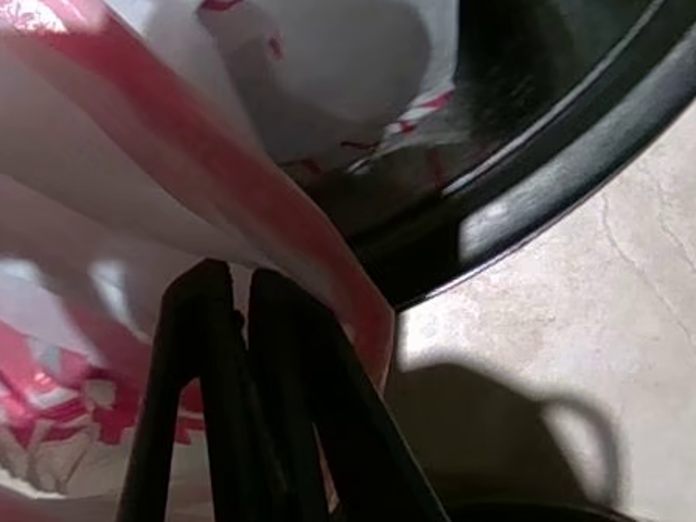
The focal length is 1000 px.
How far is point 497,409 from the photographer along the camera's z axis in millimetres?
432

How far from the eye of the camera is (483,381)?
16.95 inches

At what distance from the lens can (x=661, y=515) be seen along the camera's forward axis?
0.439 metres

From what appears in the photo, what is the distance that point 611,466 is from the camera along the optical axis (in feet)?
1.433

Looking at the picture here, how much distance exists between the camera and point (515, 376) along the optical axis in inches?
16.98

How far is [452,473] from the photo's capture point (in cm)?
43.4

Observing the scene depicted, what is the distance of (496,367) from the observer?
0.430 meters
